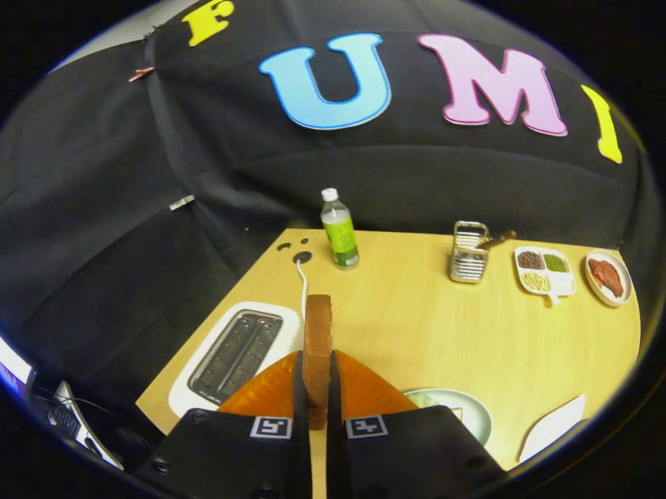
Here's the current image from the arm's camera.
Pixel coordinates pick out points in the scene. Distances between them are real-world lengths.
The distance of the point at column 131, row 333 from the point at column 406, row 225 is about 97 cm.
The depth of the point at column 412, row 388 is 29 cm.
The range from the camera to the point at column 131, row 333 is 54 cm.
The point at column 406, row 225 appears at a camera distance of 68 cm.
The point at column 234, row 340 and the point at column 231, row 280 differ in depth, and the closer of them is the point at column 234, row 340.
Looking through the camera, the point at column 303, row 255 is about 67 cm away.
The z-distance from the camera to the point at column 319, row 210 is 76 cm.
